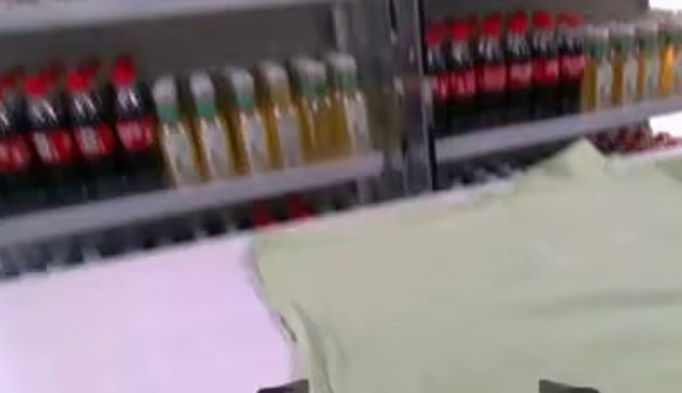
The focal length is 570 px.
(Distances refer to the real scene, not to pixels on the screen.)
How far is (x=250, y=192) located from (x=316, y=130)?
186 mm

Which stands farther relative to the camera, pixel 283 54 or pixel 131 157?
pixel 283 54

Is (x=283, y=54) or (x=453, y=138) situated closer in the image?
(x=453, y=138)

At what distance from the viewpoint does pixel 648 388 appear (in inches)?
12.57

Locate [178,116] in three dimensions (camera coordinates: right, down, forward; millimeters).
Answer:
(-306, -149, 1133)

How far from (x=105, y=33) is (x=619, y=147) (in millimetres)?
1296

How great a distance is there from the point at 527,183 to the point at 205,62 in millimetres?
933

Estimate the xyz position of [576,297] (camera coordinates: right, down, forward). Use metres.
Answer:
(0.188, 0.080, 0.435)

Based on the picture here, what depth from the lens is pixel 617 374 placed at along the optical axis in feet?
1.107

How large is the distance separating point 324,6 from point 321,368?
3.989 ft

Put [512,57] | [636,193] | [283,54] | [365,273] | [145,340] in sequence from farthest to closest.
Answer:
[283,54] > [512,57] > [636,193] > [365,273] > [145,340]

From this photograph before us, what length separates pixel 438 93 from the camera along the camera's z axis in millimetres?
1241

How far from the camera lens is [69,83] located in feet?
3.632

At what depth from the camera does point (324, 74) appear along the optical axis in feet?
3.912

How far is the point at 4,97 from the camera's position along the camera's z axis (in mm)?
1083

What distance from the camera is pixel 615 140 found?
1.540 metres

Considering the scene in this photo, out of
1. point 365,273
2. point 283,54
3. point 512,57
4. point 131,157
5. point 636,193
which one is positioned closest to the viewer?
point 365,273

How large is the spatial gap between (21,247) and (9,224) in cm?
27.2

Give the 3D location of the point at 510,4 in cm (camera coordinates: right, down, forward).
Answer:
(46.3, -51.8, 156.0)

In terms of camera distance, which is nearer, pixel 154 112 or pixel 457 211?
pixel 457 211

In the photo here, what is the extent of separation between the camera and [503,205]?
0.641 metres

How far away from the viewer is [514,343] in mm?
387

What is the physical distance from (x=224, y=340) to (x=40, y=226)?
0.790m
